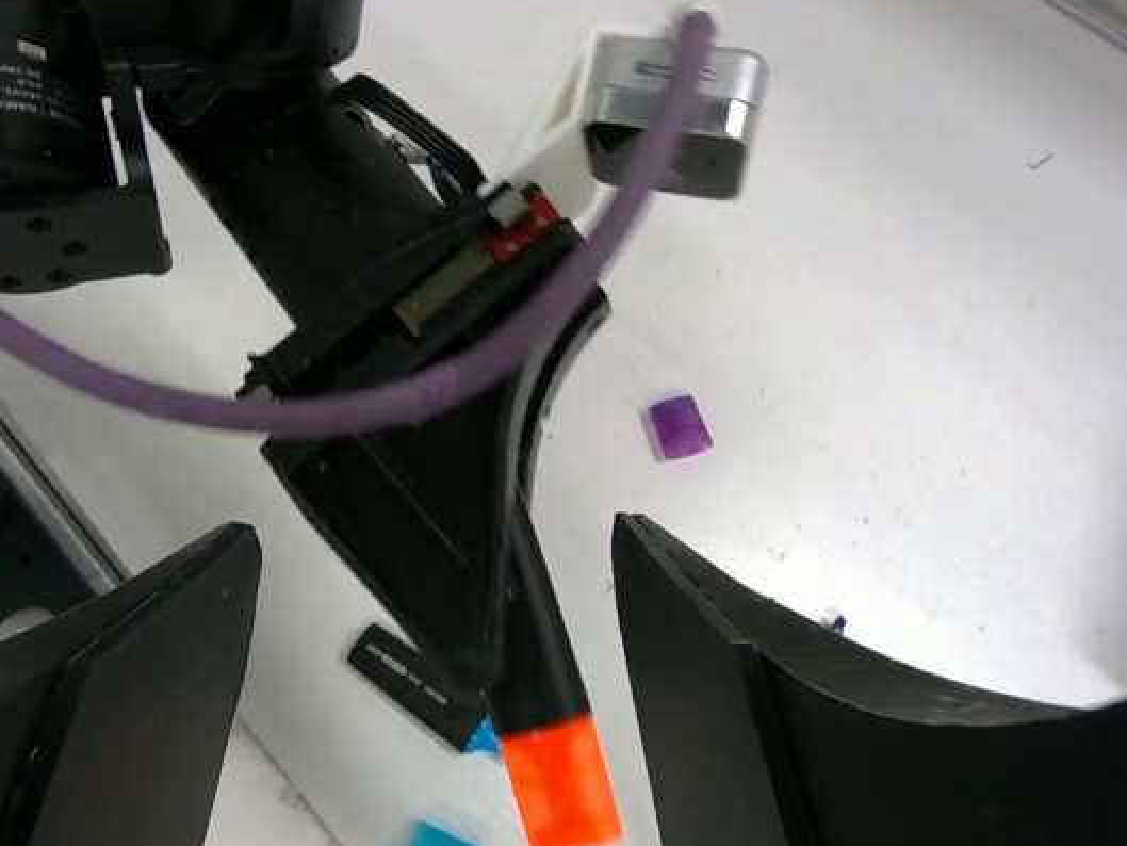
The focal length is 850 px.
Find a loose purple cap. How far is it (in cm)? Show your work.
Position in the image: (674, 429)
Edge pixels: (670, 400), (688, 454)
Apparent span = sqrt((688 - 670)^2 + (454 - 400)^2) = 57 px
Physical span: about 3.1 cm
Distance from the camera = focal length * physical span / apparent span = 850 * 3.1 / 57 = 46.2 cm
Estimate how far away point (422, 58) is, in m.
0.563
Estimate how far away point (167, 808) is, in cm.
10.3
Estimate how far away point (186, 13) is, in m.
0.203
